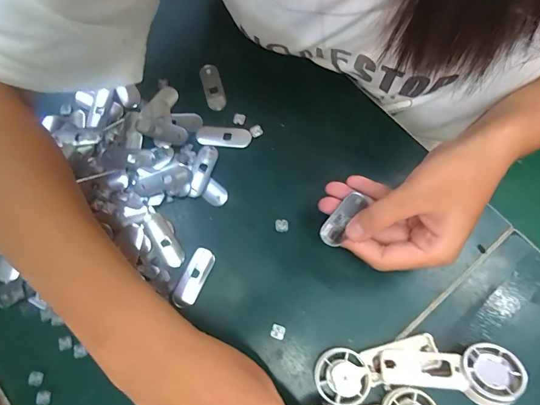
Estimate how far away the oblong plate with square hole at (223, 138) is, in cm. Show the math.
Endpoints: (195, 135), (252, 139)
True span ≈ 5.2 cm
Apparent span = √((252 − 195)² + (139 − 135)²) = 57 px
Focal length ≈ 390 px
Distance from the camera = focal length × true span ÷ apparent span = 390 × 5.2 ÷ 57 = 35.6 cm
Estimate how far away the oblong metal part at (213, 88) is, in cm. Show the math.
Endpoints: (206, 64), (219, 111)
True span ≈ 4.7 cm
Apparent span = √((219 − 206)² + (111 − 64)²) = 49 px
Distance from the camera = focal length × true span ÷ apparent span = 390 × 4.7 ÷ 49 = 37.4 cm
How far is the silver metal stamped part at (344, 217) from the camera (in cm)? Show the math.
Endpoints: (361, 193), (324, 244)
True span ≈ 4.5 cm
Apparent span = √((361 − 324)² + (244 − 193)²) = 63 px
Distance from the camera = focal length × true span ÷ apparent span = 390 × 4.5 ÷ 63 = 27.9 cm
